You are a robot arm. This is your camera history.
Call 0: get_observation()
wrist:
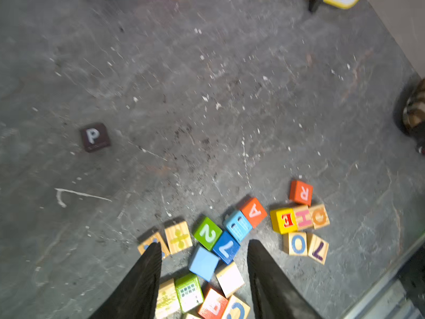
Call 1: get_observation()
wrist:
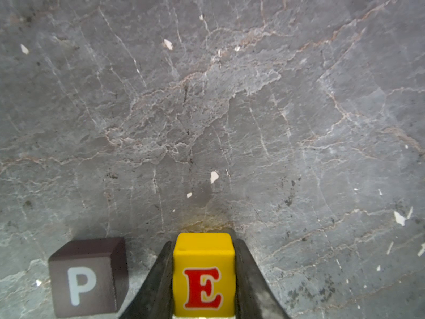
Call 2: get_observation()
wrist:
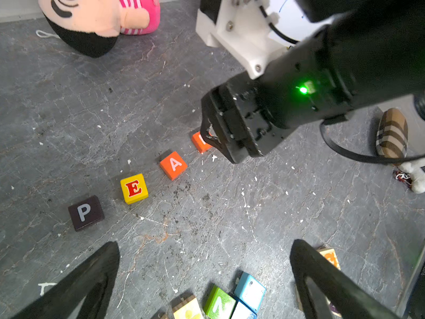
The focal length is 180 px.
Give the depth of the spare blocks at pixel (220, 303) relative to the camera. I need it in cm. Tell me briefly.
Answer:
Looks like 22.3cm.
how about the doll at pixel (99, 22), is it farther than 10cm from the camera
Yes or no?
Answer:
yes
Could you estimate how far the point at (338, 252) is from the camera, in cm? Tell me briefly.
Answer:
31.3cm, roughly.
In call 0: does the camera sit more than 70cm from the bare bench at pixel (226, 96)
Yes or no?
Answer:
no
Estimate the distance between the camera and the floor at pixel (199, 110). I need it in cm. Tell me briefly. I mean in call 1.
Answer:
Somewhere near 9.1cm.
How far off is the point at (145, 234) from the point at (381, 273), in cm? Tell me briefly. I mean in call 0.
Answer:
My estimate is 37.7cm.
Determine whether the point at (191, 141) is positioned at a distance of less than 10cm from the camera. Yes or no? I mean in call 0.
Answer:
no
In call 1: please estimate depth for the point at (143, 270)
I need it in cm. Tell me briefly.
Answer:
Around 9.8cm.
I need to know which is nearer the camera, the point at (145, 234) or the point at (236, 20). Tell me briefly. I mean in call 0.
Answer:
Going with the point at (145, 234).
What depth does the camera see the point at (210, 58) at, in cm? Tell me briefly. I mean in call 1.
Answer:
The camera is 8.9cm from the point at (210, 58).
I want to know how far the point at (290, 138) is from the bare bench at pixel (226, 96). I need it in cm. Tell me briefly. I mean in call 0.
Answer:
My estimate is 13.2cm.
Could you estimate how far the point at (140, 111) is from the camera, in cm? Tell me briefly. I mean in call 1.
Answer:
8.9cm, roughly.
